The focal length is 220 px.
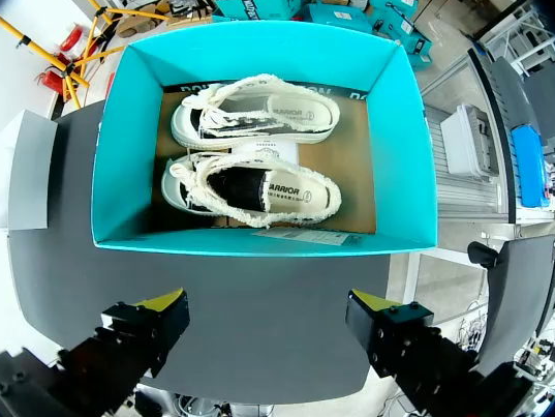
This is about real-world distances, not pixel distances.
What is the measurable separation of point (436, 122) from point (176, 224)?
154.8 cm

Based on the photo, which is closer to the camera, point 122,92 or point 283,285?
point 122,92

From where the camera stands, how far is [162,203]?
0.332m

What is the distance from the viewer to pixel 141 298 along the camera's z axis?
1.086 feet

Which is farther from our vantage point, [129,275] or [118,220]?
[129,275]

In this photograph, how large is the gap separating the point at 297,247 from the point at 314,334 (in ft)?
0.785

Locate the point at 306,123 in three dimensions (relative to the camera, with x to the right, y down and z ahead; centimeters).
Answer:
(4.4, -12.8, 31.1)

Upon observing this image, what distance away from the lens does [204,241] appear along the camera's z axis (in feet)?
0.767

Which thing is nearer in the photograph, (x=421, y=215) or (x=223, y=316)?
(x=421, y=215)

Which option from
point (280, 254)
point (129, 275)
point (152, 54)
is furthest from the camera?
point (129, 275)

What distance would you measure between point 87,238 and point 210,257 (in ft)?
0.969

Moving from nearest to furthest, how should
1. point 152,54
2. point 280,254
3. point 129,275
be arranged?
1. point 280,254
2. point 152,54
3. point 129,275

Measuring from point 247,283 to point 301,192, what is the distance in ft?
0.557

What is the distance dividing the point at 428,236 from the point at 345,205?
155 millimetres

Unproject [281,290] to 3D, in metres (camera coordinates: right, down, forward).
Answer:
(0.007, 0.136, 0.345)

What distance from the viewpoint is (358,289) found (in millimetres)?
352

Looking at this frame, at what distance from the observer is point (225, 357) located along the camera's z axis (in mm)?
335

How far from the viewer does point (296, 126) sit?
0.915ft

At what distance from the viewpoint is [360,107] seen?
1.159 feet

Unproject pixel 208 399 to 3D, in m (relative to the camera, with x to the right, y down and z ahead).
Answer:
(-0.152, 0.429, 0.328)

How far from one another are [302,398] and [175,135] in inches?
22.77

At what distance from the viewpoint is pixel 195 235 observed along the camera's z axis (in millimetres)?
276

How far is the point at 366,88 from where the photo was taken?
0.325m
